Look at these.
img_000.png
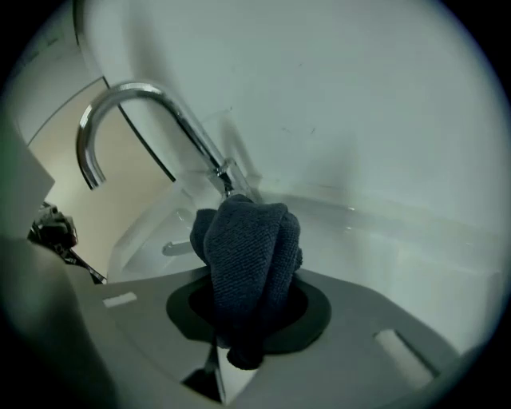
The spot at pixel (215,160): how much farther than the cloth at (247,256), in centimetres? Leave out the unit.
7.9

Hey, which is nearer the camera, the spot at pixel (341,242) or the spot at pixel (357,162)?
spot at pixel (357,162)

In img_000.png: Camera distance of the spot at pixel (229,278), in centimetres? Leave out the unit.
6.0

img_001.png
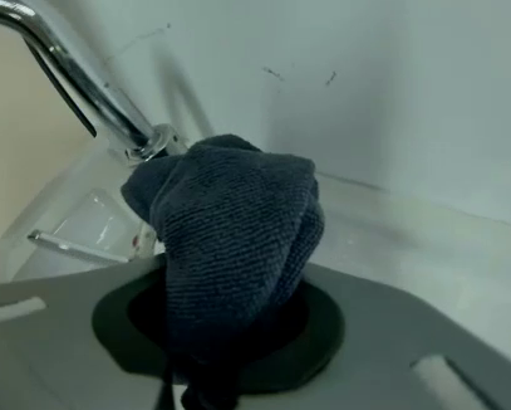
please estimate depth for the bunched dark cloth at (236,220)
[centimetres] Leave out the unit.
7.2

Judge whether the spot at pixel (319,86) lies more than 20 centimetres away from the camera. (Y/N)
N

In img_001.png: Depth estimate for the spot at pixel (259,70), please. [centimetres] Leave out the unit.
9.2

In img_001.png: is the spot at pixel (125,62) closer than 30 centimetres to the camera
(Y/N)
Y

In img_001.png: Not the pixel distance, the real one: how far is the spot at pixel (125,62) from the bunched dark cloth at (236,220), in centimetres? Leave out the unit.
22.3

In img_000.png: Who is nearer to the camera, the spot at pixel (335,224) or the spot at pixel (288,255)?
spot at pixel (288,255)

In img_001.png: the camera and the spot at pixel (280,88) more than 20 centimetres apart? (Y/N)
N

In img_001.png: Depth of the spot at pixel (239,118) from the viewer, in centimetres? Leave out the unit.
13.8

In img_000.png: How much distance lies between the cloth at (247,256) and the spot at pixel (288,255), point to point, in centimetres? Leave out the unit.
2.5

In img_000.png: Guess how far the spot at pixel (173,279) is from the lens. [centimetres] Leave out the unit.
6.2

